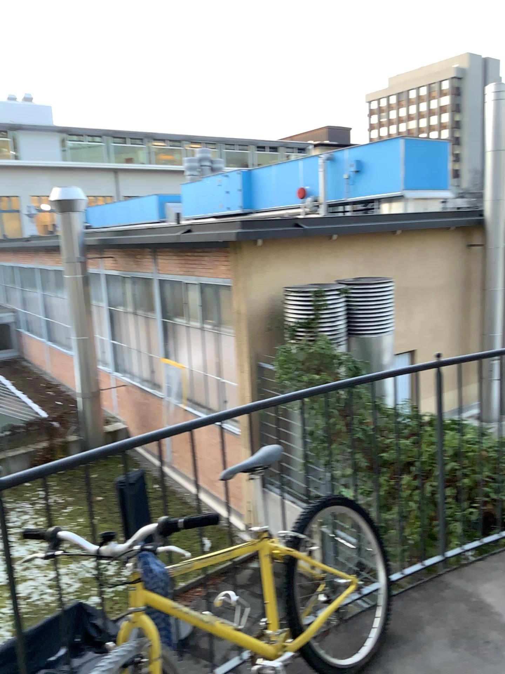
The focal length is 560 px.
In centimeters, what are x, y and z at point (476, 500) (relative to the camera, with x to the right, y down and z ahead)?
(112, 85, 279)

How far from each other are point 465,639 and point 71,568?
1.57 m

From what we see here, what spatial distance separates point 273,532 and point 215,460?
1.08 ft

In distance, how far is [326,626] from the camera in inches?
87.3

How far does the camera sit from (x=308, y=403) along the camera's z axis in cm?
221

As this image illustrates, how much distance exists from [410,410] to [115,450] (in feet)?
4.50

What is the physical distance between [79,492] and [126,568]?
0.31m

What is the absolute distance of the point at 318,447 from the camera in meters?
2.26

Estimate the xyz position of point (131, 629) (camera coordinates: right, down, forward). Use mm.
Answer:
(-328, 818, 1524)

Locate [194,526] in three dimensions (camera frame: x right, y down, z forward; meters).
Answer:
(-0.15, 0.50, 1.43)

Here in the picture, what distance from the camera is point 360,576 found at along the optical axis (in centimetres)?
219

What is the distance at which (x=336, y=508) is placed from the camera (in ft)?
7.39

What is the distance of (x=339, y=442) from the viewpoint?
7.61ft

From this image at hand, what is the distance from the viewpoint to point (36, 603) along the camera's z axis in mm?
1551

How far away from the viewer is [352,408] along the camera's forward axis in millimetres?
2344

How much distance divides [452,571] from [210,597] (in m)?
1.32

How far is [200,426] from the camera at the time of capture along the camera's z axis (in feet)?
6.39
